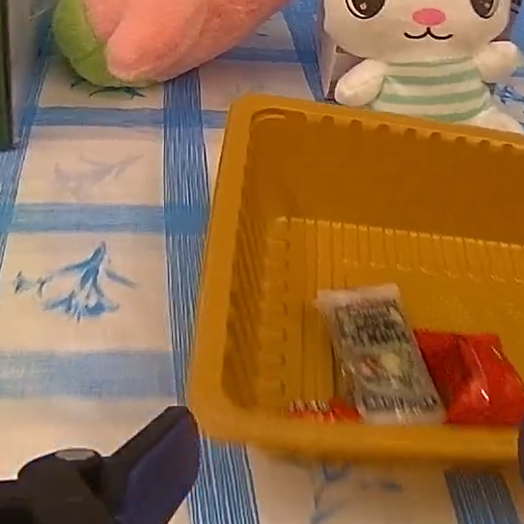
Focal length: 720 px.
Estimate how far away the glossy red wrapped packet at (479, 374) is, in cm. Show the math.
Actual span ≈ 3.7 cm
Opposite edges: (437, 389), (512, 363)
Span in the image = √((512 - 437)² + (389 - 363)²) = 79 px
Depth = focal length × actual span / span in the image = 720 × 3.7 / 79 = 33.7 cm
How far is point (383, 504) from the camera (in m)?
0.299
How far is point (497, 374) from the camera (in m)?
0.320
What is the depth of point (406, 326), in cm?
34.5
